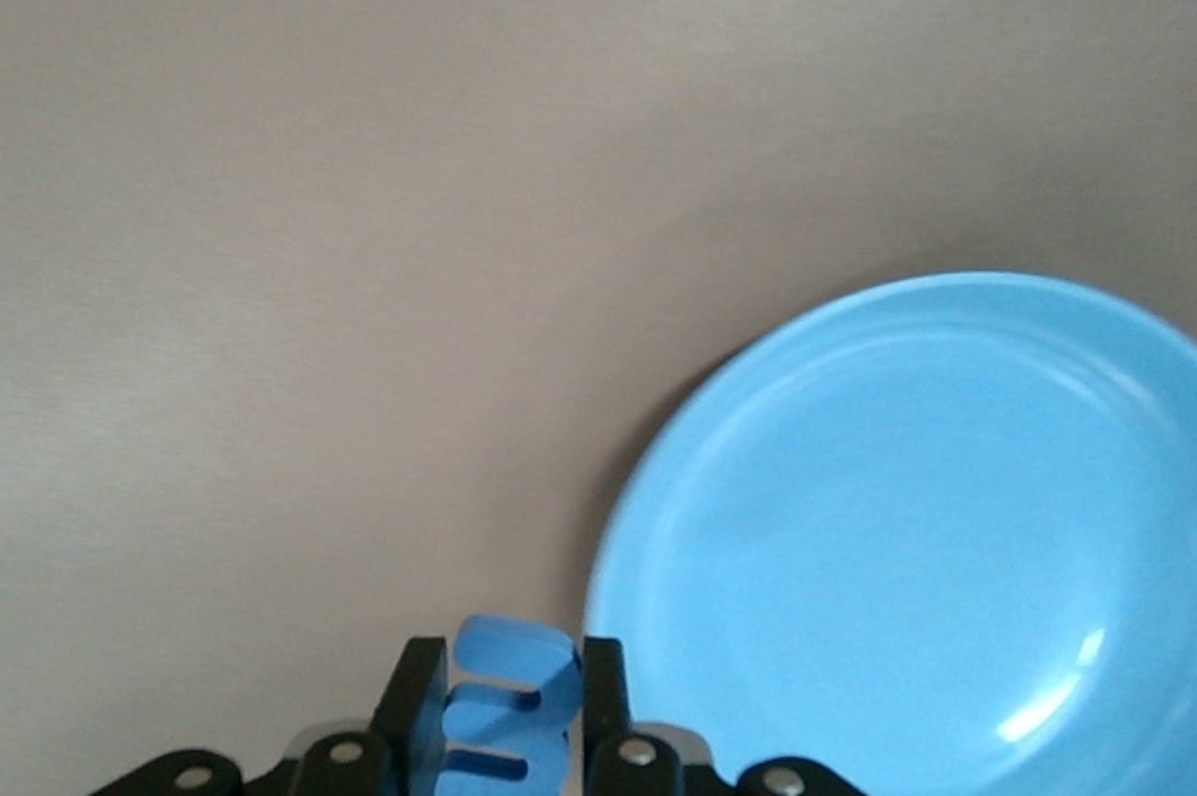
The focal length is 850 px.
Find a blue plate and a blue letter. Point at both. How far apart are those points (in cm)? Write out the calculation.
Blue plate: at (950, 578), depth ≈ 24.6 cm
Blue letter: at (508, 748), depth ≈ 15.1 cm
Gap in the image plane ≈ 12.3 cm
Depth gap = 24.6 − 15.1 = 9.5 cm
Straight-line distance = √(gap in the image plane² + depth gap²) = √(12.3² + 9.5²) = 15.5 cm
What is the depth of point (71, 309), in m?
0.230
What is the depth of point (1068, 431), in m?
0.238
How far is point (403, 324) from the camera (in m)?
0.234
